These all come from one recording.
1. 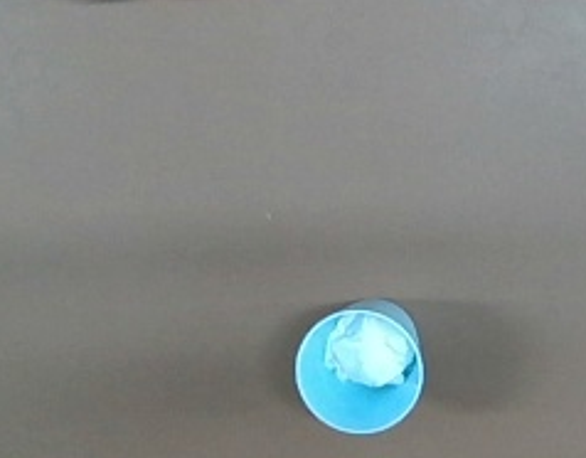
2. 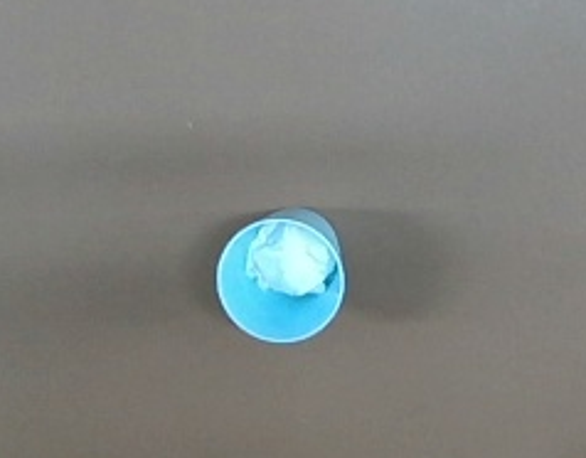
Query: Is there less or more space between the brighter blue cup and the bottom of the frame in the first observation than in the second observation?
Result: less
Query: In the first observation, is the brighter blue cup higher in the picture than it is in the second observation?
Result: no
